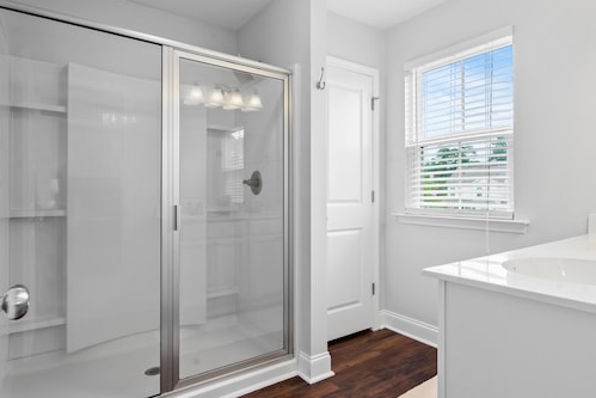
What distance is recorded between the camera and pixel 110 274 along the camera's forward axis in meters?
2.09

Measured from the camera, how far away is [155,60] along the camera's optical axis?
195 centimetres

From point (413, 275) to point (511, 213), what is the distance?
0.92m

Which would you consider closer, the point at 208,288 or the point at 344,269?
the point at 208,288

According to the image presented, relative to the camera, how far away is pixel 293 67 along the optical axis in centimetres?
242

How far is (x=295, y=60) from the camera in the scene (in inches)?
96.0

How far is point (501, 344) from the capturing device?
3.38 feet

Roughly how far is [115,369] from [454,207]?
2.46 metres

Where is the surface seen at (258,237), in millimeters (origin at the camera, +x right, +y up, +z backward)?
(-261, -254, -2378)

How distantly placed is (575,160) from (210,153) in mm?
2100

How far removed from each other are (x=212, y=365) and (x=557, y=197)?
7.39 ft

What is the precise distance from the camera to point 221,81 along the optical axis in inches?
85.5

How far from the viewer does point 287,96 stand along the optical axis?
7.89ft

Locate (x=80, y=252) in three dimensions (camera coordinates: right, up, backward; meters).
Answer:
(-1.23, -0.31, -2.04)

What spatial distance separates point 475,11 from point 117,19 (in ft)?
8.38

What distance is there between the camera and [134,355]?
6.73ft

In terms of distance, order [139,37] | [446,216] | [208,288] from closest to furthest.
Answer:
[139,37]
[208,288]
[446,216]

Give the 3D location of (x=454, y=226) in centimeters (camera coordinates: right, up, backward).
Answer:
(115, -20, -263)

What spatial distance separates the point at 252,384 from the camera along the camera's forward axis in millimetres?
2128

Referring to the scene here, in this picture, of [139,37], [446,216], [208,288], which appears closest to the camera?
[139,37]

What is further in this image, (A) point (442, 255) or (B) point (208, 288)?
(A) point (442, 255)

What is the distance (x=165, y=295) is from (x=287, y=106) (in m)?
1.39
